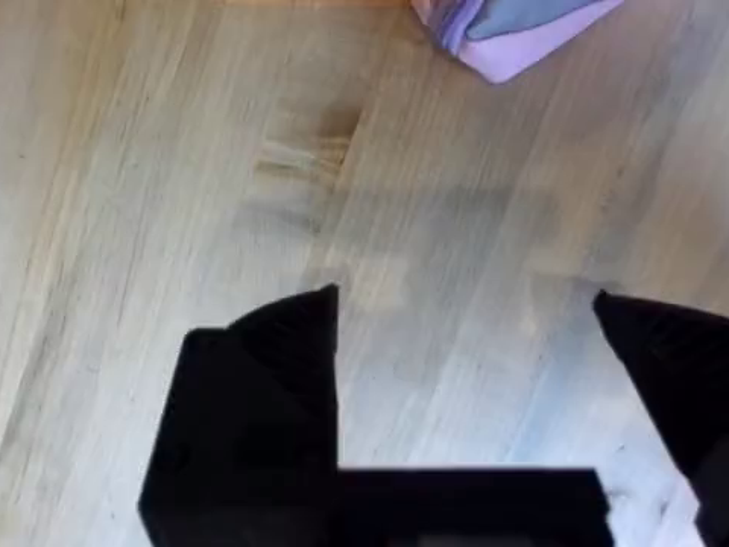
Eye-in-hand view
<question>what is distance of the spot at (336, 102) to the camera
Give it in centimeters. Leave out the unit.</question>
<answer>30.2</answer>
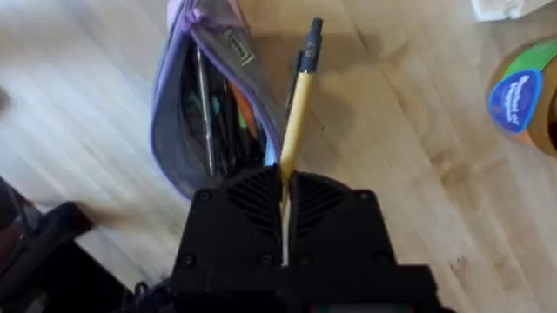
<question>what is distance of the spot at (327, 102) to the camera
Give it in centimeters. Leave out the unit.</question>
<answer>38.0</answer>
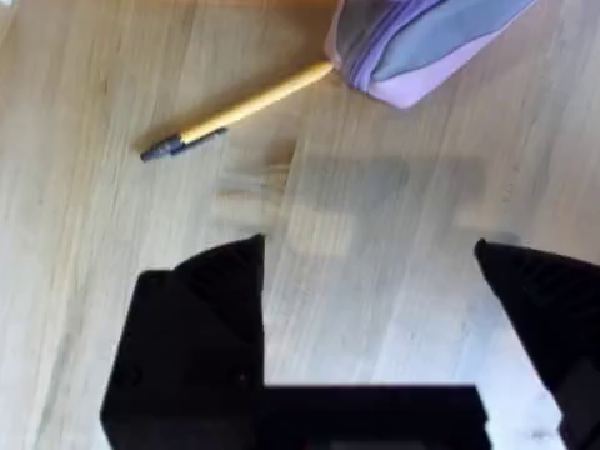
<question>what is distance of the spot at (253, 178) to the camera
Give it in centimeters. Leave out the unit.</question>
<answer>31.4</answer>
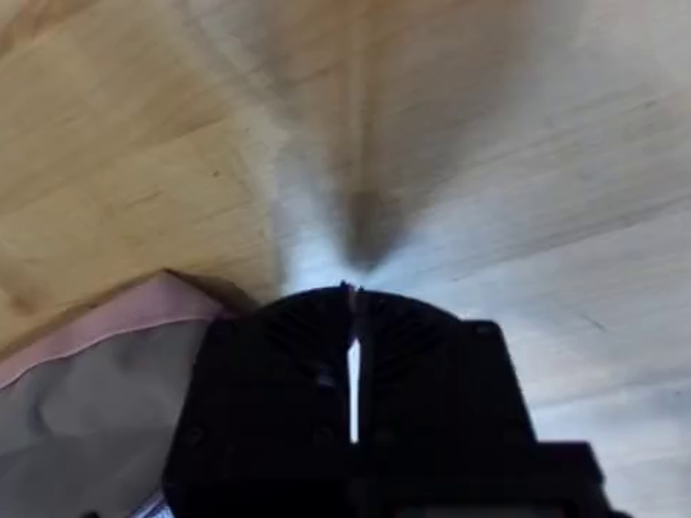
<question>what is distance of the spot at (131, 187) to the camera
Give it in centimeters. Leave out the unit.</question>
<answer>19.7</answer>
